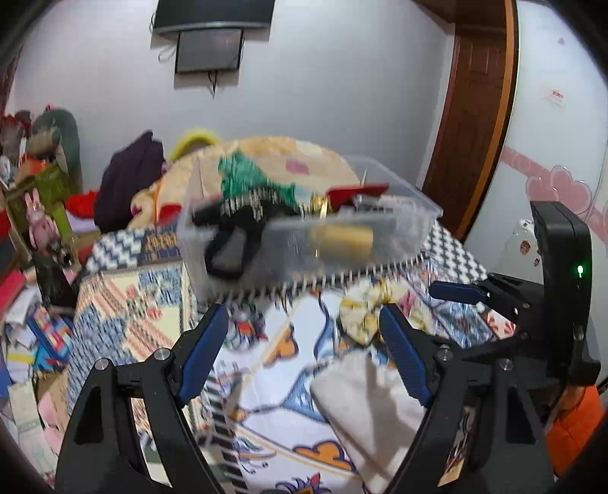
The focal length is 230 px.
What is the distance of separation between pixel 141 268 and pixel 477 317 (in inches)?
15.00

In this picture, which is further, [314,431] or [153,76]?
[153,76]

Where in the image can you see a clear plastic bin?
(399,224)

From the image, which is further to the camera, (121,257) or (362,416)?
(121,257)

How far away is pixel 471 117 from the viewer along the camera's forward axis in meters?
1.457

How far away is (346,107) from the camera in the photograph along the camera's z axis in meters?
1.533

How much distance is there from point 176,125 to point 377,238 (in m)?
1.520

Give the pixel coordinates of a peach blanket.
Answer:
(304,152)

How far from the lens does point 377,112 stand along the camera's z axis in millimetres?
1635

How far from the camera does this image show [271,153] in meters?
0.777

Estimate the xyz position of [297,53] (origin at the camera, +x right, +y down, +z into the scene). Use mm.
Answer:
(-46, -1276, 1163)

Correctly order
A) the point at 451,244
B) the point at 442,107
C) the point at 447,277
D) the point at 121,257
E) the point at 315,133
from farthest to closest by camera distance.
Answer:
the point at 442,107 → the point at 315,133 → the point at 451,244 → the point at 447,277 → the point at 121,257

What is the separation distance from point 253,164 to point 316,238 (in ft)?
0.456

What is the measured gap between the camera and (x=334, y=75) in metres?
1.346

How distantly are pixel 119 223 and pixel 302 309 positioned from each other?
73.1 cm

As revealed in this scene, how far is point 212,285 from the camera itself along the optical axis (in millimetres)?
186

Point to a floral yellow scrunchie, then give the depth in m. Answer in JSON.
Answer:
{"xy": [367, 308], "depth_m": 0.189}

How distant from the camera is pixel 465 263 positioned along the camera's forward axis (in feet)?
0.920

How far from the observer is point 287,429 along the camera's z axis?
0.390 feet

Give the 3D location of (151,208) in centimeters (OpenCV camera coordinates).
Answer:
(-41.9, -10.1, 53.4)
